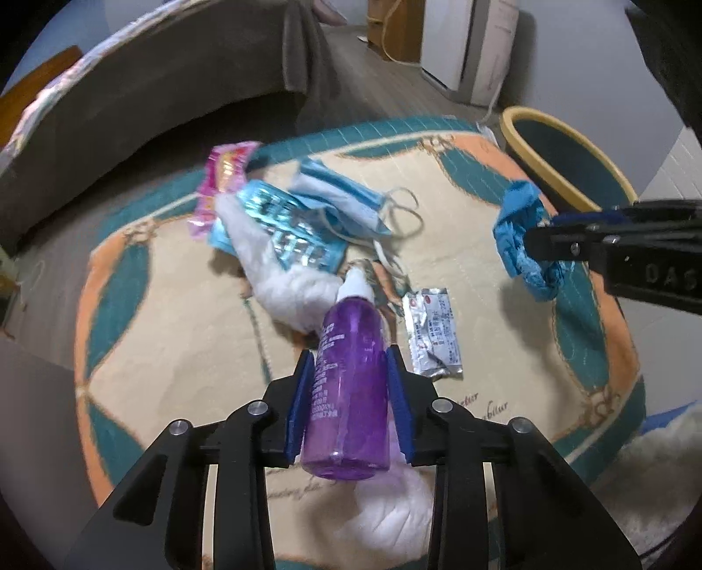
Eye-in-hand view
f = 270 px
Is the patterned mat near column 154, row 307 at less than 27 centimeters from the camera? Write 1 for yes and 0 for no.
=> 1
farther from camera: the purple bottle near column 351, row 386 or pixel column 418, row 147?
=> Of the purple bottle near column 351, row 386 and pixel column 418, row 147, the more remote from the camera is pixel column 418, row 147.
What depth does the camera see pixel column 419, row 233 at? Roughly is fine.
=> Seen from the camera, pixel column 419, row 233 lies at a depth of 20 centimeters.
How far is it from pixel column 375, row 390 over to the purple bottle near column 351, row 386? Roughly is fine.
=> The Euclidean distance from pixel column 375, row 390 to the purple bottle near column 351, row 386 measures 1 centimeter.
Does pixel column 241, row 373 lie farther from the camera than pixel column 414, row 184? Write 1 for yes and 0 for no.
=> 0
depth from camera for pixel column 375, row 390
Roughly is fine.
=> As far as I can tell, pixel column 375, row 390 is 10 centimeters from the camera.
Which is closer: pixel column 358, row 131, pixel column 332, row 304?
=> When pixel column 358, row 131 and pixel column 332, row 304 are compared by distance to the camera, the closer is pixel column 332, row 304.
